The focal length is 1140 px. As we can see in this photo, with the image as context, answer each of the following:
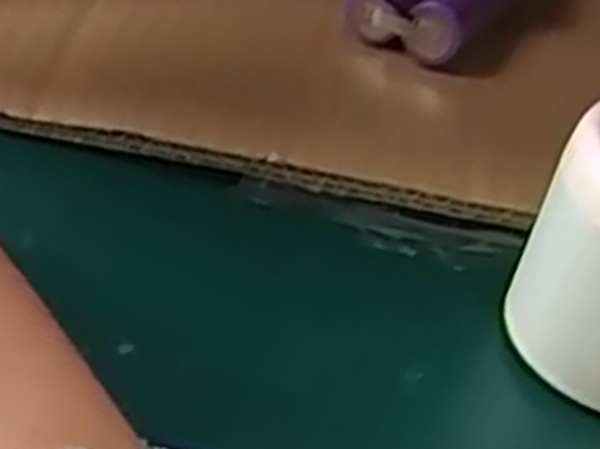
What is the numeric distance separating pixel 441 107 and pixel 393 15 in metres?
0.030

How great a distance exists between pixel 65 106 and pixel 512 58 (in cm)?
13.0

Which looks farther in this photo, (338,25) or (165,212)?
(338,25)

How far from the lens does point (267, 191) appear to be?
11.81 inches

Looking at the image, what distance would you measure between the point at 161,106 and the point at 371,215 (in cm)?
6.3

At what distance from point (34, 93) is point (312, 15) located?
8.9 centimetres

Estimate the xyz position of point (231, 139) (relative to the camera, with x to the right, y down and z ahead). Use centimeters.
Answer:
(-1.8, -2.2, 30.4)

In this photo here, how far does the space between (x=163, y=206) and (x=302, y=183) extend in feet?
0.126

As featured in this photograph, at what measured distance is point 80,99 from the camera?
12.22 inches

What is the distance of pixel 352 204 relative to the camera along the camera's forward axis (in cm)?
30.2

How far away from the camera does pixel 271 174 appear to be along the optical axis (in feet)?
0.994

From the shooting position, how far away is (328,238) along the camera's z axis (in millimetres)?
301

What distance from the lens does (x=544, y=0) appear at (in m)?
0.377

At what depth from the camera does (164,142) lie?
30.0 cm

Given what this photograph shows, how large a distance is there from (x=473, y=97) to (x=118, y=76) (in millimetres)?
100

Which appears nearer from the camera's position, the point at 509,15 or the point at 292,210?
the point at 292,210

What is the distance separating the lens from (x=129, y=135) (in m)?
0.300

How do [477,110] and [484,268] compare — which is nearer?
[484,268]

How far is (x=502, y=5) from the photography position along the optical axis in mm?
349

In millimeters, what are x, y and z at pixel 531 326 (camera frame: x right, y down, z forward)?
(53, 24, 271)

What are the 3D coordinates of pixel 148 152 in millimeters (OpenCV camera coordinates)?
(-40, -19, 303)
